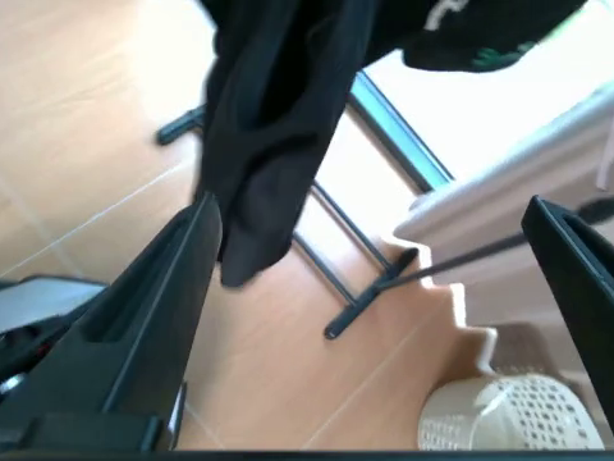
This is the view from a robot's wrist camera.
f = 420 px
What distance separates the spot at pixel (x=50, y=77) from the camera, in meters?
1.22 metres.
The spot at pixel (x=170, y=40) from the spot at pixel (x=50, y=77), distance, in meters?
0.36 metres.
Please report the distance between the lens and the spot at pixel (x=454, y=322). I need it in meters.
1.30 metres.
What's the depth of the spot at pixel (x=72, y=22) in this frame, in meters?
1.28 metres.
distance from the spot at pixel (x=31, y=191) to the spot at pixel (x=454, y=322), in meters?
1.27 metres.
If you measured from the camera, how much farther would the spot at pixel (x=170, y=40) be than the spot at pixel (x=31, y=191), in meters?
0.22 metres.
